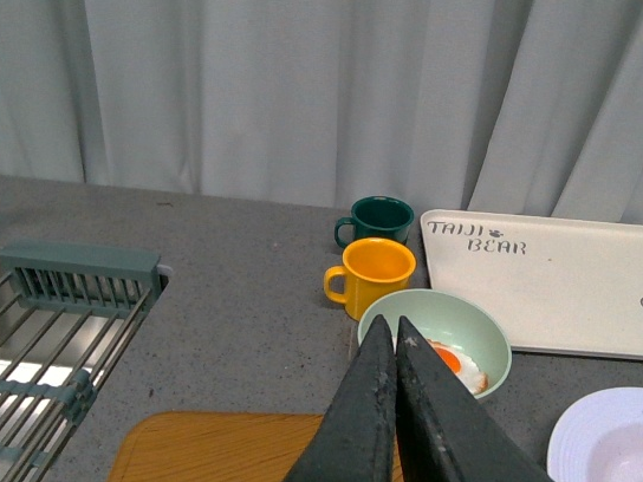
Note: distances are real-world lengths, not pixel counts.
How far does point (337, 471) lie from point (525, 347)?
0.47 metres

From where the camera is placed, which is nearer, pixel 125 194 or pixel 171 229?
pixel 171 229

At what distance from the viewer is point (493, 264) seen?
0.60 metres

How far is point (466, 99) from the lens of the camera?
1.974 feet

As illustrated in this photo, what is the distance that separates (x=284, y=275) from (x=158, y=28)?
360 mm

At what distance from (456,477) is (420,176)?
2.100 feet

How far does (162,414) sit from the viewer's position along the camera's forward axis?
39.4 centimetres

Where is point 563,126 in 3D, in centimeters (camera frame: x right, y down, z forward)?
(32.4, -15.3, 61.7)

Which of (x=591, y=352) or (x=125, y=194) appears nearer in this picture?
(x=591, y=352)

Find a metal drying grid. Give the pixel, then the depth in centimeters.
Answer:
(34, 346), 54.6 centimeters

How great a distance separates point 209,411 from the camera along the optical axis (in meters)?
0.40

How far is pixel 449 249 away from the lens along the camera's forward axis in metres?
0.63

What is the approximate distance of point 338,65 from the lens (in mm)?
606

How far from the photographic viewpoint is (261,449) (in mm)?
368

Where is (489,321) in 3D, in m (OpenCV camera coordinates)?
(0.158, 0.076, 0.434)

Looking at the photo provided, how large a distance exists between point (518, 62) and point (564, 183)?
19.9cm

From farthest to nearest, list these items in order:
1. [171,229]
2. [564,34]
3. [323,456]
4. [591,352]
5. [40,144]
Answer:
[40,144] > [171,229] > [564,34] > [591,352] > [323,456]

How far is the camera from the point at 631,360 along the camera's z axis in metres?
0.48
